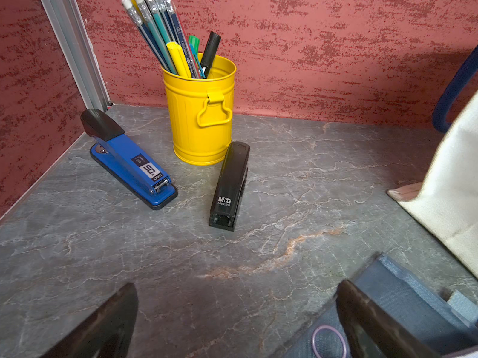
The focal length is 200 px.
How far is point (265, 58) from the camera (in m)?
0.373
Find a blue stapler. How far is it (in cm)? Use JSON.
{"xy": [115, 152], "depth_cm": 23.1}
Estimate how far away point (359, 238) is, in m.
0.233
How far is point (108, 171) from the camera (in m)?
0.267
